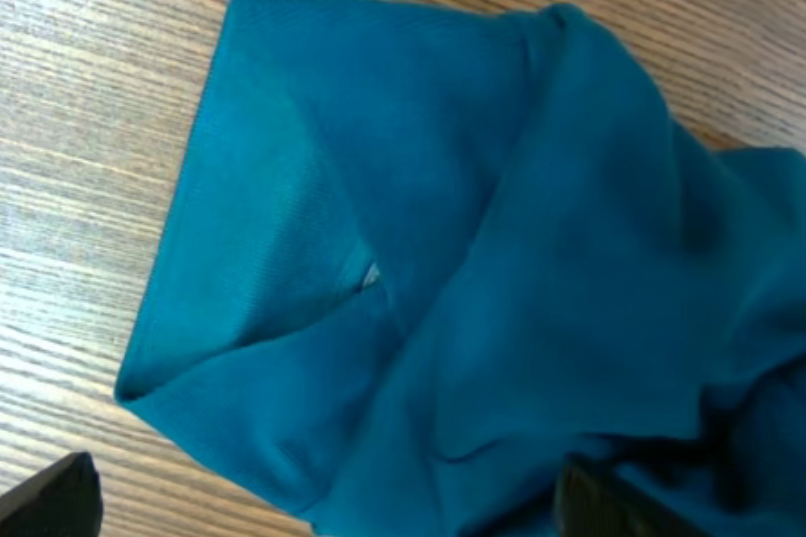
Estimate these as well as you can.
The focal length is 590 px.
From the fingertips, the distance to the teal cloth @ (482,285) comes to 4.5 in.
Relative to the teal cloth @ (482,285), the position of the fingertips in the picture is lower.
